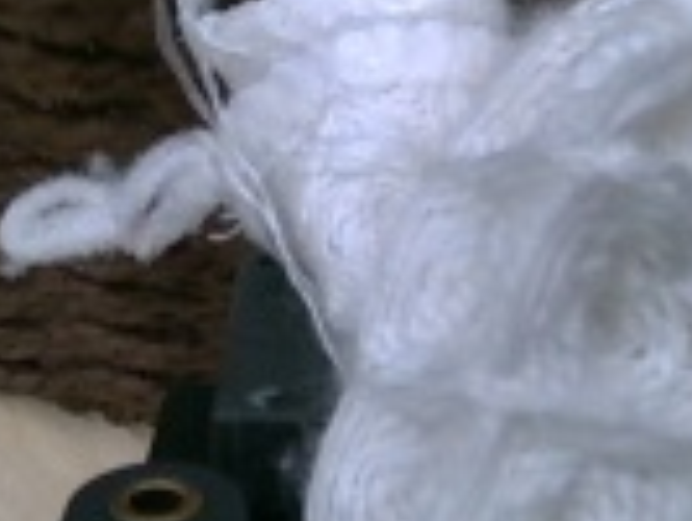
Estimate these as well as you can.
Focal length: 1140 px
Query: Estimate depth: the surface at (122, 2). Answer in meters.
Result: Roughly 0.084 meters.
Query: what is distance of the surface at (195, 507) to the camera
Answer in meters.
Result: It's about 0.075 meters away.
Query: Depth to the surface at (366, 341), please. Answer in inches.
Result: About 3.0 inches.
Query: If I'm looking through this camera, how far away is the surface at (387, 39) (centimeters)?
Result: It's roughly 7.8 centimeters from the lens.
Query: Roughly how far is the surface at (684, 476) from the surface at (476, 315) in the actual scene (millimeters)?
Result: Best guess: 16 millimeters.
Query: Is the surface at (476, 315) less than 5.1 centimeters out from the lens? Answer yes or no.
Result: no
